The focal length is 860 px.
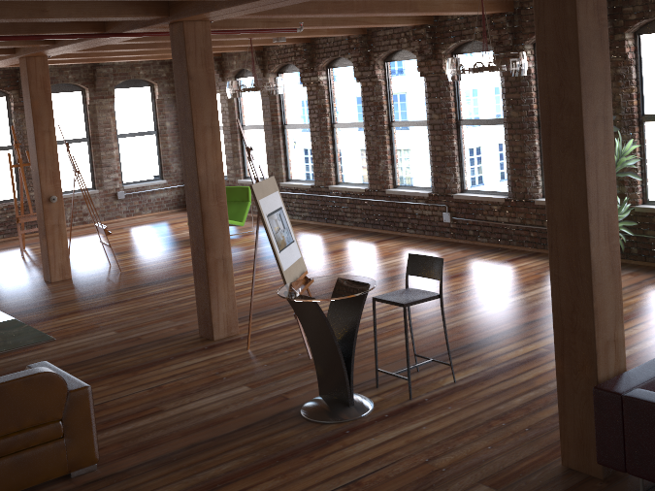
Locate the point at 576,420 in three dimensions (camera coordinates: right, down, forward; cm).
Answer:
(145, 101, 508)

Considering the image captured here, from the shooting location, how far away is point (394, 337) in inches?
319

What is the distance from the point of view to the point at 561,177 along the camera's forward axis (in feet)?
15.8

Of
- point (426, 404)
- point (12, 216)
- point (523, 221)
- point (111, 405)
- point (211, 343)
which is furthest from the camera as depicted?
point (12, 216)

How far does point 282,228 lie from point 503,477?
3.45 m

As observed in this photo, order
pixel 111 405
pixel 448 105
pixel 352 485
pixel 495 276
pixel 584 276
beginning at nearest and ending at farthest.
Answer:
pixel 584 276, pixel 352 485, pixel 111 405, pixel 495 276, pixel 448 105

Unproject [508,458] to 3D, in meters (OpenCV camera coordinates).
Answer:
(1.12, 1.30, 5.41)

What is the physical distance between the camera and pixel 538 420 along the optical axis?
5.92 metres

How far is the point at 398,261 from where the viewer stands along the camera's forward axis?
448 inches

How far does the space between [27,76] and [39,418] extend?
7.15 meters

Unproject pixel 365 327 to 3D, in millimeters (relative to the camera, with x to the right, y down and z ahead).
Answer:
(371, 792, 8494)

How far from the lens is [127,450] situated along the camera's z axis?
6079 millimetres

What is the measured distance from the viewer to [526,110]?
10949 millimetres

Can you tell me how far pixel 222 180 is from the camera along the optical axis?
27.5 ft

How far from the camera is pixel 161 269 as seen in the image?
1225cm

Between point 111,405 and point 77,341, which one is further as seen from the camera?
point 77,341

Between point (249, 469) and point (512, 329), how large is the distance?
330 cm

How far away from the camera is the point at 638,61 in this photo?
9688 mm

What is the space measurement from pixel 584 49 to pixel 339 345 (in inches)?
107

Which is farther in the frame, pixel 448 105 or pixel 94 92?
pixel 94 92

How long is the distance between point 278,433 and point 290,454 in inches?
15.1

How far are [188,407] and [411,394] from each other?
5.63 ft

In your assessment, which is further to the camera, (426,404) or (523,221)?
(523,221)
